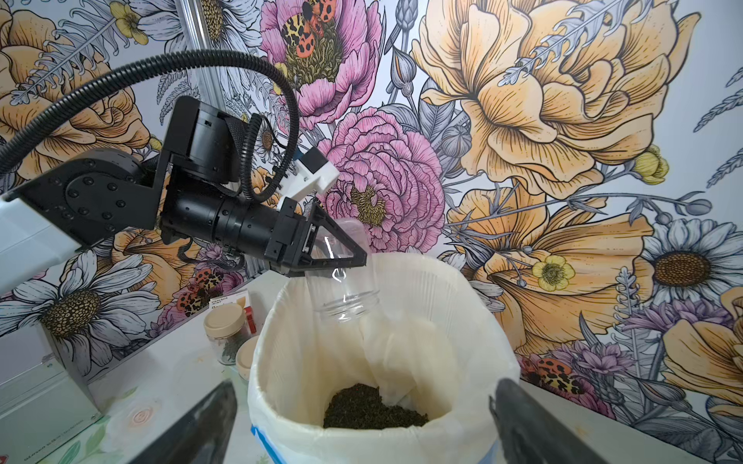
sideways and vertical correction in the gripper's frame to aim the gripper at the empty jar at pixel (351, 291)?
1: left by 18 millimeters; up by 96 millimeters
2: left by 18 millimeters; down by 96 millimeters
2
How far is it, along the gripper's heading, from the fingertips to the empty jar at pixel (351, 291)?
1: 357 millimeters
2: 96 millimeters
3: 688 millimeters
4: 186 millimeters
4
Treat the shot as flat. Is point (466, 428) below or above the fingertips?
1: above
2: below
2
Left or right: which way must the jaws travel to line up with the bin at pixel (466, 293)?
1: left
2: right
2
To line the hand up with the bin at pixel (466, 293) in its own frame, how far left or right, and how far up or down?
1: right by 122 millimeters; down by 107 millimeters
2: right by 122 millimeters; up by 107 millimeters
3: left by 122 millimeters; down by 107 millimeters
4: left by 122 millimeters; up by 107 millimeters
1
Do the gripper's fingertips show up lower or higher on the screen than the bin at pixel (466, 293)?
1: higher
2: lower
2
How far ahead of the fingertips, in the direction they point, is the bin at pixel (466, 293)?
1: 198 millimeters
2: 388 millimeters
1
